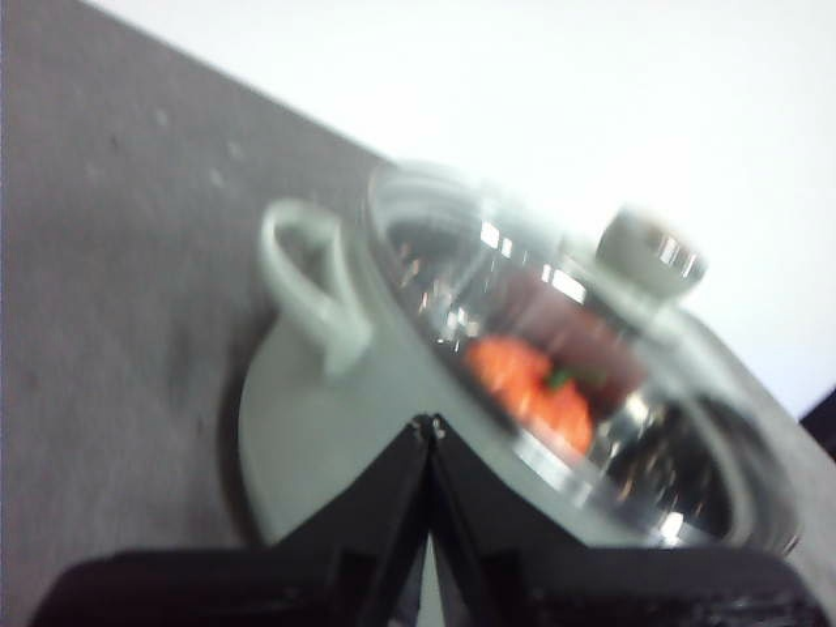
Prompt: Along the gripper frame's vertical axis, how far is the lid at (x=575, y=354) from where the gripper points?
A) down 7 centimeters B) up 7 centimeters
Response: A

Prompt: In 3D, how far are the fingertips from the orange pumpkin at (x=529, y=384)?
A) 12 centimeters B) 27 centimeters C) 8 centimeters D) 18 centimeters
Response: D

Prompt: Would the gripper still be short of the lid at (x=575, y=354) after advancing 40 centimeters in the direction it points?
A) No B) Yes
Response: A

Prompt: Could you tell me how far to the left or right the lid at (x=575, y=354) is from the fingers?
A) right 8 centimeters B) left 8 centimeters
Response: A

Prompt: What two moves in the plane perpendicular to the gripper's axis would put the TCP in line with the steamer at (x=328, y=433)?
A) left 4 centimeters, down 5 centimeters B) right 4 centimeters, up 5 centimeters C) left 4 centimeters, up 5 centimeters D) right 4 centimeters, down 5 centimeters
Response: A

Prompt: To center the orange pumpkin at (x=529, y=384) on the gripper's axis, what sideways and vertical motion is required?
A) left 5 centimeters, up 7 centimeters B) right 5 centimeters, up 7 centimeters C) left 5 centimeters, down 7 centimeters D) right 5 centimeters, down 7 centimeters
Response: D

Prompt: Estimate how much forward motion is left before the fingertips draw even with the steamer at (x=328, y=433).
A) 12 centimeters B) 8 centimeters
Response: B

